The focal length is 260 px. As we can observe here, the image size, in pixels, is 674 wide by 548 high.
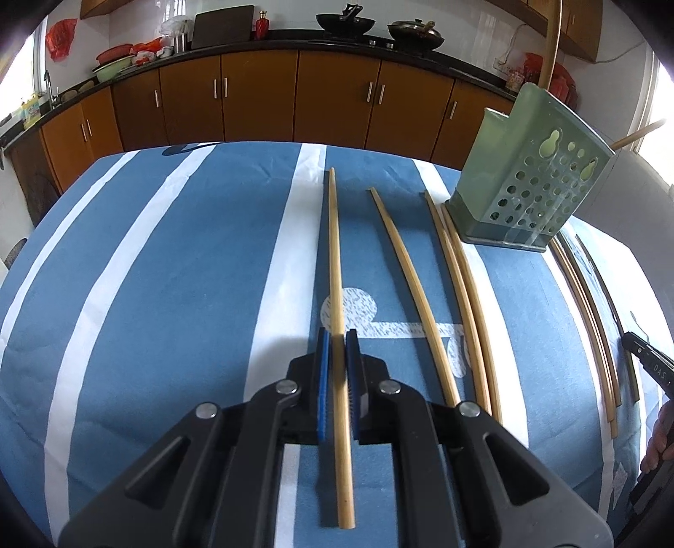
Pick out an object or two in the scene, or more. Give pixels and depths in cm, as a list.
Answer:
- long wooden chopstick [335,253]: 16.2 cm
- blue striped tablecloth [169,274]: 14.0 cm
- green perforated utensil holder [531,186]: 14.9 cm

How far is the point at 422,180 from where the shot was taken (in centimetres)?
25.0

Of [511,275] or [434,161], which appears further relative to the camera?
[434,161]

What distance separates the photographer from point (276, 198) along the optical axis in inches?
7.80

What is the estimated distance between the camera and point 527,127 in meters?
0.112

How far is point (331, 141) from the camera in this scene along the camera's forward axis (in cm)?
121.0

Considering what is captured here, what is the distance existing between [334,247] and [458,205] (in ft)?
0.403

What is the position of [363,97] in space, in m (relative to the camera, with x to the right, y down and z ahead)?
(0.131, -0.842, 1.013)

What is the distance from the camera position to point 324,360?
9.5 centimetres

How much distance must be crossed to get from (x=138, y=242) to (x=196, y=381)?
12.0 centimetres

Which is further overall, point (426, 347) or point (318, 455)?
point (426, 347)

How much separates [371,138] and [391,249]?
1.233 m

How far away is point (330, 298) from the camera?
0.141 meters

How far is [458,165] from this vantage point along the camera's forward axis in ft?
4.203

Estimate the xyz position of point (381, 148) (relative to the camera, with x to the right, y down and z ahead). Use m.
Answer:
(0.240, -0.668, 1.237)

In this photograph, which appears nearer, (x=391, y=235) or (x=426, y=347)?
(x=426, y=347)

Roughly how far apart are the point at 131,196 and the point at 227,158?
108 millimetres

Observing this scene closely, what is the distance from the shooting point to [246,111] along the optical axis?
1.045 m
